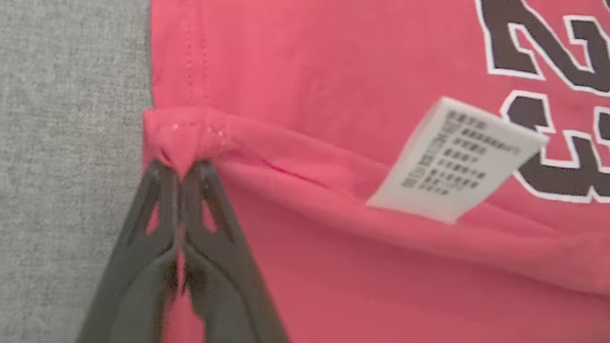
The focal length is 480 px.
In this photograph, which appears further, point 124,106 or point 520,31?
point 520,31

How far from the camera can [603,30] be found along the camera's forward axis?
25.6 centimetres

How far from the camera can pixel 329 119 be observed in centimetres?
15.7

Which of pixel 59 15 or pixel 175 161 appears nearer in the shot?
pixel 175 161

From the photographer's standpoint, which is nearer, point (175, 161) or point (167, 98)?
point (175, 161)

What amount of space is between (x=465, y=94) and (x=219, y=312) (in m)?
0.152

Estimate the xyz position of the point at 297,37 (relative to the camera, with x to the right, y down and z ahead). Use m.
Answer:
(-0.002, -0.043, 0.154)

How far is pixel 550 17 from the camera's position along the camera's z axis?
0.239 meters

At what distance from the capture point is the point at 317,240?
0.488 ft

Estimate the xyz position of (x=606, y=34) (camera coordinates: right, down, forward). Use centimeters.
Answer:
(13.8, -6.5, 25.7)

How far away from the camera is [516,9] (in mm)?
228

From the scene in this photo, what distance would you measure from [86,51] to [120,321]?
92 millimetres

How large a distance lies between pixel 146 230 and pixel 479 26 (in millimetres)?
176

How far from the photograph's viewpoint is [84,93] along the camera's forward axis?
124 mm

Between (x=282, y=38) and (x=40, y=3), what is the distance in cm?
7.5

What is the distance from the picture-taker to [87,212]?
0.119 m

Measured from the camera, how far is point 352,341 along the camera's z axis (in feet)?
0.499
